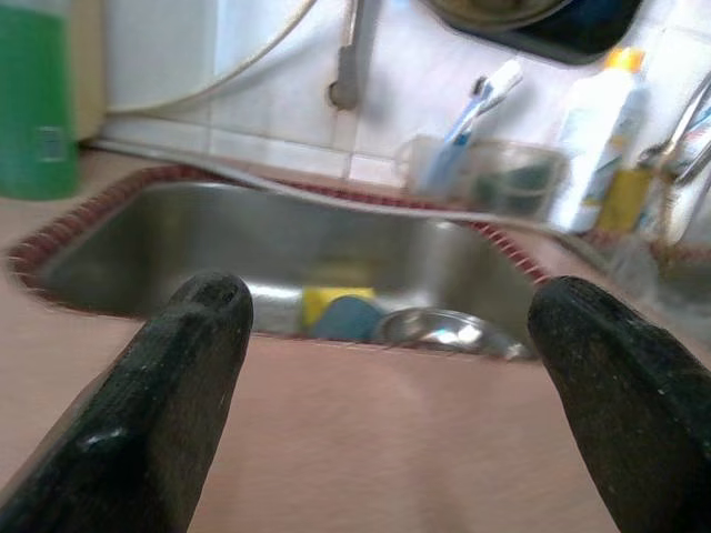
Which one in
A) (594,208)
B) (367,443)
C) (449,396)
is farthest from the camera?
(594,208)

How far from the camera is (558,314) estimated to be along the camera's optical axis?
0.091 m

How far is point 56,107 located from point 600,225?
65.5 cm

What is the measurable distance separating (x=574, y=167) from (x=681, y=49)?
9.24 inches

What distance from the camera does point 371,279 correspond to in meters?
0.569

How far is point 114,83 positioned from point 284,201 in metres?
0.244

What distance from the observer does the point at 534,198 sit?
0.530 meters

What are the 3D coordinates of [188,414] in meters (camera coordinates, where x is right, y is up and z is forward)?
(-0.026, -0.022, 0.067)

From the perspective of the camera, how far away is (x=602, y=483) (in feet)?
0.253

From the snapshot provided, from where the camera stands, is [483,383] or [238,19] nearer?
[483,383]

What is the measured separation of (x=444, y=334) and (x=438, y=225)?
0.521 ft

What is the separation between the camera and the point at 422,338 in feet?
1.384

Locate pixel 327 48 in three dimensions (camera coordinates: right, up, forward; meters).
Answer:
(-0.039, 0.262, 0.534)

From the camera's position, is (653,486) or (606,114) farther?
(606,114)

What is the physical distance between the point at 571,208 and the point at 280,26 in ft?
1.366

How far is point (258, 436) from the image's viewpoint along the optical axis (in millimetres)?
168

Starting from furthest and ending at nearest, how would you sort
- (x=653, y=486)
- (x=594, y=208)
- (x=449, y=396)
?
(x=594, y=208) > (x=449, y=396) > (x=653, y=486)

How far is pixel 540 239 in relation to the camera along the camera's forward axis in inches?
20.50

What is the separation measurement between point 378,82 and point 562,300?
52.5cm

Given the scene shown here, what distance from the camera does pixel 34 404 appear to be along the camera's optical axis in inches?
6.37

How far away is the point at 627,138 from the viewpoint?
0.545 meters

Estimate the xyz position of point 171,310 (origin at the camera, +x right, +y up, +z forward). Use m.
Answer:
(-0.033, -0.008, 0.079)

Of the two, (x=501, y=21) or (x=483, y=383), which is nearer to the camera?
(x=483, y=383)
